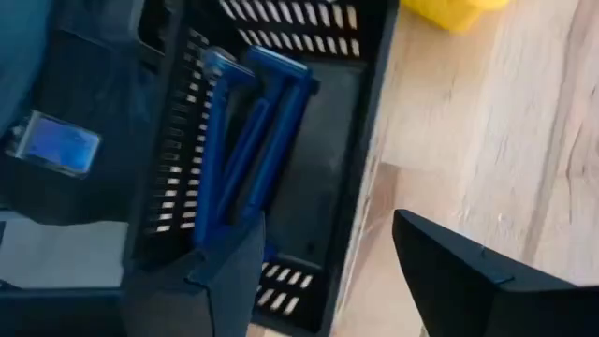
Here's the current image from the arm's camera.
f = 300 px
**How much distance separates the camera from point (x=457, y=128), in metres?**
0.168

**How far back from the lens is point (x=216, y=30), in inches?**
6.9

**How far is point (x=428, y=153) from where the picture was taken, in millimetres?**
171

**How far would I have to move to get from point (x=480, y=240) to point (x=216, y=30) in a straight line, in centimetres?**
18.7

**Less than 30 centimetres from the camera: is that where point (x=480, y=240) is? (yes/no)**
Yes

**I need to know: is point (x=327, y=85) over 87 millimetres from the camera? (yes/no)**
Yes

